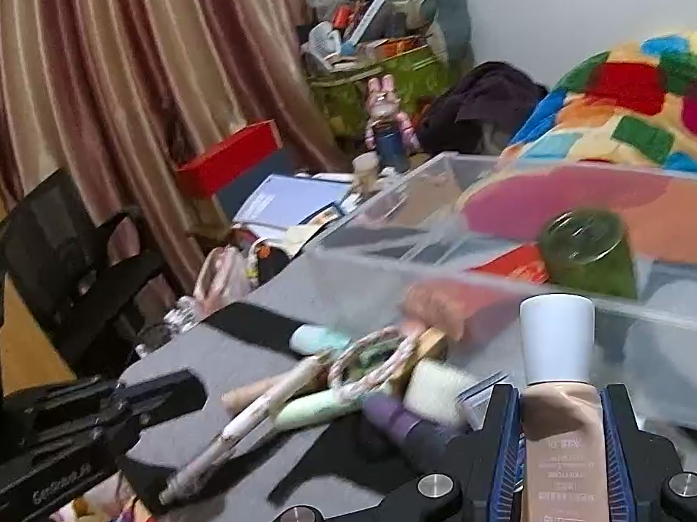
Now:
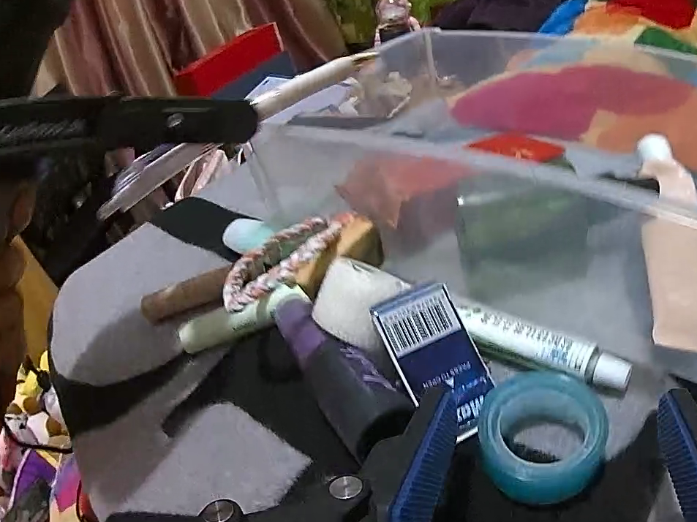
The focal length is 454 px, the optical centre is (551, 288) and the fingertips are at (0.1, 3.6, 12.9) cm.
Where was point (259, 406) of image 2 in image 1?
[363, 476]
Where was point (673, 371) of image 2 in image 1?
[674, 420]
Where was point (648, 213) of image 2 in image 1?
[641, 317]
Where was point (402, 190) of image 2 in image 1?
[461, 310]
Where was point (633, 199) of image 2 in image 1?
[628, 309]
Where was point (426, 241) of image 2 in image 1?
[483, 343]
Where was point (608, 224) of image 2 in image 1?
[620, 327]
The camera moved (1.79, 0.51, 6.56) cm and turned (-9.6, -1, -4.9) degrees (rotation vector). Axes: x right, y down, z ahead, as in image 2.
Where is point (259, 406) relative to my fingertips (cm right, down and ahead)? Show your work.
Match in image 1: (363, 476)
Lens distortion: too large to triangulate
Estimated depth ≈ 14.9 cm
Right of the camera ≈ -11.7 cm
Down from the camera ≈ 4.7 cm
Offset = (right, down, depth) − fingertips = (-11.7, 4.7, 14.9) − (0.1, 3.6, 12.9) = (-11.8, 1.1, 2.0) cm
If I closed now, would that point be between the fingertips? no
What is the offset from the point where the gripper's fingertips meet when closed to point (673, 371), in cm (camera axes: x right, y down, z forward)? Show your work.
Match in image 1: (674, 420)
Lens distortion: too large to triangulate
Estimated depth ≈ 15.8 cm
Right of the camera ≈ 4.4 cm
Down from the camera ≈ 3.0 cm
Offset = (right, down, depth) − fingertips = (4.4, 3.0, 15.8) − (0.1, 3.6, 12.9) = (4.3, -0.6, 2.9) cm
If I closed now, would that point be between the fingertips? no
